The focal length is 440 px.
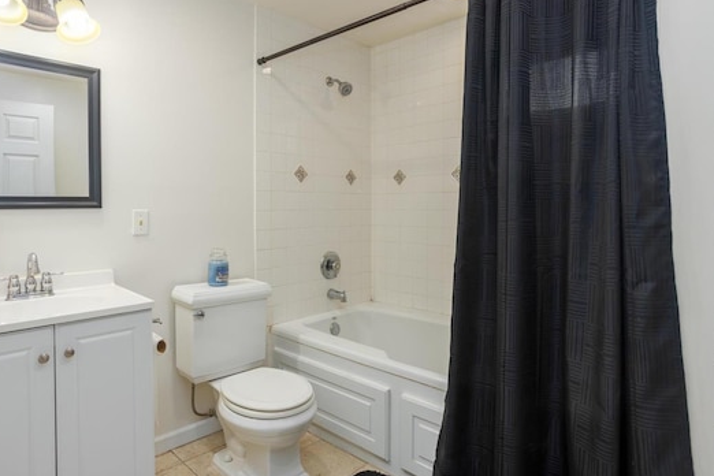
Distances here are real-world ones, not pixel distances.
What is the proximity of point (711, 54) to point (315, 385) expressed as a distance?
206 cm

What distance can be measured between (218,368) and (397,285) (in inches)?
55.0

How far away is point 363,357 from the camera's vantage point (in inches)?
83.7

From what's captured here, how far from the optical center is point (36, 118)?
170 centimetres

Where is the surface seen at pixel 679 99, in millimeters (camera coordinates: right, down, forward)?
(835, -364, 1183)

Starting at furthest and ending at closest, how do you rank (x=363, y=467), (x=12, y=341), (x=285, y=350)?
(x=285, y=350) > (x=363, y=467) > (x=12, y=341)

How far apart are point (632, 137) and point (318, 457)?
191 cm

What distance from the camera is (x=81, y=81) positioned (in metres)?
1.81

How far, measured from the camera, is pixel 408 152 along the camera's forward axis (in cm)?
298

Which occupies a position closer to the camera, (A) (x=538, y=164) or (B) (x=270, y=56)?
(A) (x=538, y=164)

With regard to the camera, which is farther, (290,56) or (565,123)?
(290,56)

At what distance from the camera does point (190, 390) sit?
7.50 feet

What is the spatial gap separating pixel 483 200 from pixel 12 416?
1677 mm

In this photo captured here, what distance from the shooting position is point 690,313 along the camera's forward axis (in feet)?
3.95

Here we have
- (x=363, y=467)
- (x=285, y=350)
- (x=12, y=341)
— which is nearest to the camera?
(x=12, y=341)

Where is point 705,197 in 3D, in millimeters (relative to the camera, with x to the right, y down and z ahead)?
(873, -104, 1158)

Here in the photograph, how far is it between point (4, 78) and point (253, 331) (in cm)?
154

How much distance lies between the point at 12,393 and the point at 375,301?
226 cm

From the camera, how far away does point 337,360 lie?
226cm

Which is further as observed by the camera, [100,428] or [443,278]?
[443,278]

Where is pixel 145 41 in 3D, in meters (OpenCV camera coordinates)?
(-1.01, -0.94, 2.00)

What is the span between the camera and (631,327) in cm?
127

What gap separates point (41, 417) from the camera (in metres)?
1.36
